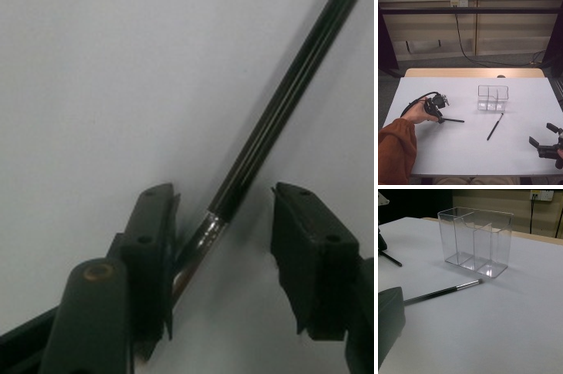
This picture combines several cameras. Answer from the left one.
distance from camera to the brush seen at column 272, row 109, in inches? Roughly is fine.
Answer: 4 in
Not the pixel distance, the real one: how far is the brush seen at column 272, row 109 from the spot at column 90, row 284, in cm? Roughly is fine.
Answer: 7 cm
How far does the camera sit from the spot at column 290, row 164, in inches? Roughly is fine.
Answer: 4 in
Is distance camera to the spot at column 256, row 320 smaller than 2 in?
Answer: no
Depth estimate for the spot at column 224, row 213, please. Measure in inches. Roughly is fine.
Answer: 4 in
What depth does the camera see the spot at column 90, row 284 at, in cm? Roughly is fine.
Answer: 6 cm
